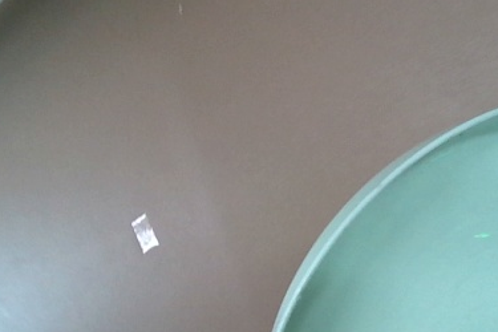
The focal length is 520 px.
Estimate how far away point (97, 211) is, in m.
0.50
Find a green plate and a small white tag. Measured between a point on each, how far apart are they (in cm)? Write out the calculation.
Green plate: at (486, 323), depth ≈ 18.2 cm
Small white tag: at (145, 231), depth ≈ 46.6 cm
Gap in the image plane ≈ 20.5 cm
Depth gap = 46.6 - 18.2 = 28.4 cm
Distance = √(gap in the image plane² + depth gap²) = √(20.5² + 28.4²) = 35.0 cm
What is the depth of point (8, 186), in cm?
57.9
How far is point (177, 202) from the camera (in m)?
0.44
